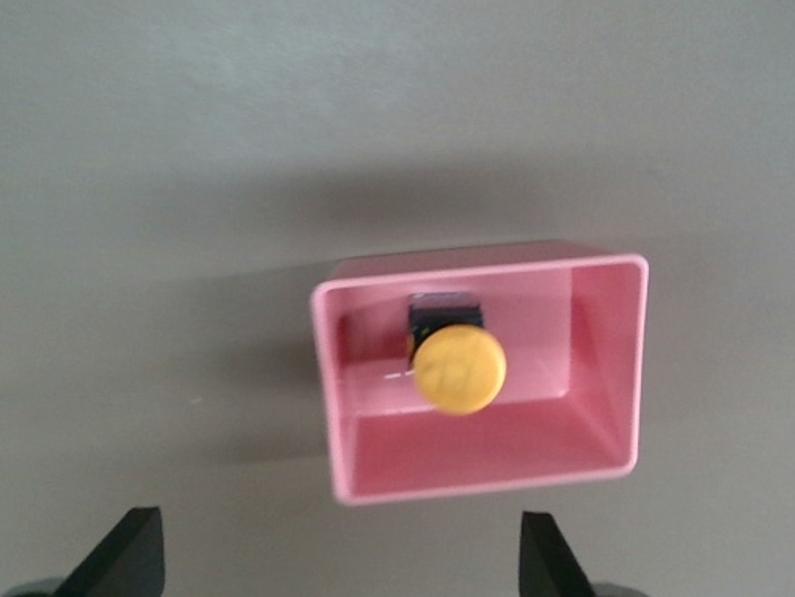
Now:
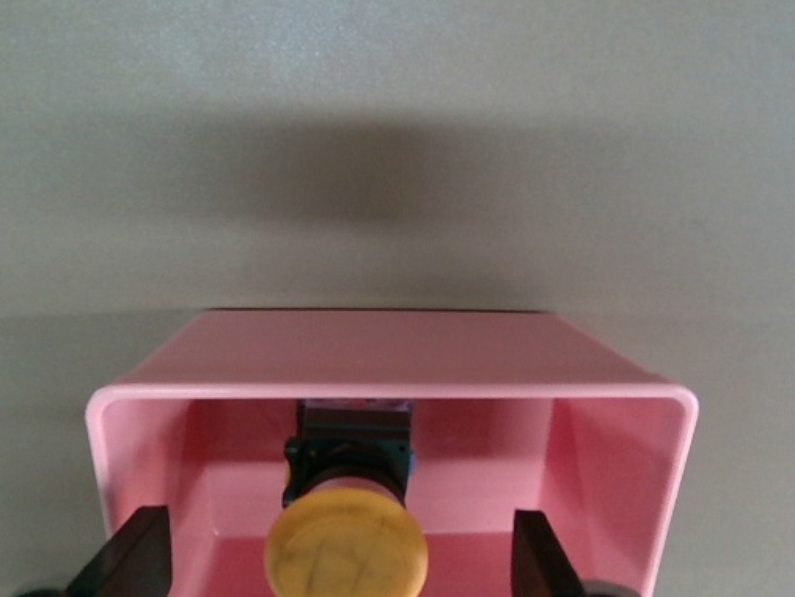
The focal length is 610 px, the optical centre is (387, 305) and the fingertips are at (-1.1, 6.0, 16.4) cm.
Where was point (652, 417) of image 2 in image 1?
[624, 282]
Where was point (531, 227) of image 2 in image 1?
[543, 187]
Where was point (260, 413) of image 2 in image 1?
[384, 322]
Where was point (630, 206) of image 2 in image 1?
[605, 166]
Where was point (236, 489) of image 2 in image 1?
[371, 379]
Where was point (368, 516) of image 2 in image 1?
[470, 336]
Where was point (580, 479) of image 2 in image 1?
[593, 345]
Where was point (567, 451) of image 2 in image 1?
[584, 337]
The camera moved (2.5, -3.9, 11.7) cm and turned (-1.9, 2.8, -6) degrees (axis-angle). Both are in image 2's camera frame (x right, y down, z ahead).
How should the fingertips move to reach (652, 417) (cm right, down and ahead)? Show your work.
In image 1: (624, 282)
Lens distortion: small
Without the rotation = (624, 282) rotated by (1.9, -2.8, 6) degrees = (593, 285)
Parallax in y = 285 - 417 = -132 px
Pixels from centre = 285 - 305 = -20 px
Depth = (focal length × move down - pixels from centre × move ahead) / parallax = (610 × (-3.9) - (-20) × 11.7) / (-132) = (-2379 - (-234)) / (-132) = -2145 / (-132) = 16.2 cm
Right of the camera = (x - centre x) × depth / focal length = (652 - 387) × 16.2 / 610 = 7.0 cm
Down from the camera = (y - centre y) × depth / focal length = (417 - 305) × 16.2 / 610 = 3.0 cm
Offset = (right, down, depth) - fingertips = (7.0, 3.0, 16.2) - (-1.1, 6.0, 16.4) = (8.1, -3.0, -0.2) cm
If I closed now, would that point be between the fingertips? no
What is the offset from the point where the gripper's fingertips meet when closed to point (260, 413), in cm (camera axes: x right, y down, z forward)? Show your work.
In image 1: (384, 322)
Lens distortion: small
Without the rotation = (384, 322) rotated by (1.9, -2.8, 6) degrees = (354, 300)
Parallax in y = 300 - 413 = -113 px
Pixels from centre = 300 - 305 = -5 px
Depth = (focal length × move down - pixels from centre × move ahead) / parallax = (610 × (-3.9) - (-5) × 11.7) / (-113) = (-2379 - (-58.5)) / (-113) = -2320.5 / (-113) = 20.5 cm
Right of the camera = (x - centre x) × depth / focal length = (260 - 387) × 20.5 / 610 = -4.3 cm
Down from the camera = (y - centre y) × depth / focal length = (413 - 305) × 20.5 / 610 = 3.6 cm
Offset = (right, down, depth) - fingertips = (-4.3, 3.6, 20.5) - (-1.1, 6.0, 16.4) = (-3.2, -2.4, 4.1) cm
If I closed now, would that point be between the fingertips? no
